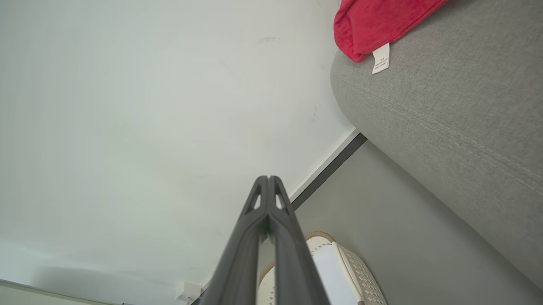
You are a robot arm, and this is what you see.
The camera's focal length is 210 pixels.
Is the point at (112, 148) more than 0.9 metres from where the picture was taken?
no

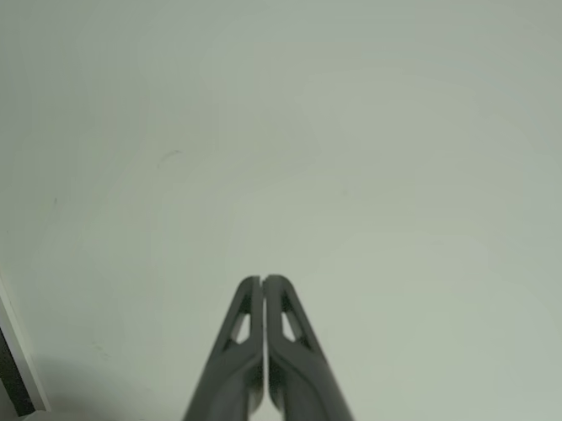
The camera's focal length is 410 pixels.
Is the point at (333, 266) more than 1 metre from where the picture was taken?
no

